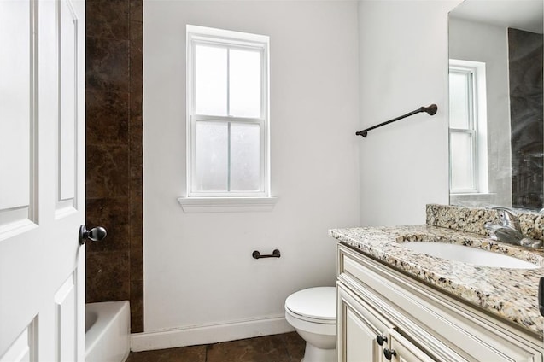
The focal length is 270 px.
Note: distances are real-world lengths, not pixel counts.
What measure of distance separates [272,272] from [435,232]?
1.14 m

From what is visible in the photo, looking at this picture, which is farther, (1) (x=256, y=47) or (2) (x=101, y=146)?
(1) (x=256, y=47)

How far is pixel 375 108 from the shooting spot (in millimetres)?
1918

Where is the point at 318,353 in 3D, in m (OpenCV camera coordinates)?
(0.25, 0.94, 1.45)

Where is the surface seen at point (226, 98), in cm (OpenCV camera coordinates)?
(-34, -61, 198)

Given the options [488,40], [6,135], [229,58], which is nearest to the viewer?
[6,135]

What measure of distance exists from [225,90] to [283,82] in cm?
43

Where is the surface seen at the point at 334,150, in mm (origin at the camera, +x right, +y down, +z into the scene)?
(484, -235, 2073)

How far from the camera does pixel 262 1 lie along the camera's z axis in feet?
6.32

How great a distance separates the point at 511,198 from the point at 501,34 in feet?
2.20

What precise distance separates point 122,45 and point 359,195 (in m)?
1.96

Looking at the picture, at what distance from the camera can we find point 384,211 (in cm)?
183

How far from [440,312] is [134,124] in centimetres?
182

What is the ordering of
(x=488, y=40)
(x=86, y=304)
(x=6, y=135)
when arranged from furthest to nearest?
(x=86, y=304) > (x=488, y=40) > (x=6, y=135)

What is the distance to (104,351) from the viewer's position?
135 centimetres

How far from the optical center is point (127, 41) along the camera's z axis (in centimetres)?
172

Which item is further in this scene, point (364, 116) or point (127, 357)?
point (364, 116)

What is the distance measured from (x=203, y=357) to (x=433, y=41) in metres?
2.25

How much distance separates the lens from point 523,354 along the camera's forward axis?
47 cm

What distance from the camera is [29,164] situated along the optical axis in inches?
20.4

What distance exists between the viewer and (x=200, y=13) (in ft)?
5.96

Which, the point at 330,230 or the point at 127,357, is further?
the point at 127,357

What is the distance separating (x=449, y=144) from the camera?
1.32m
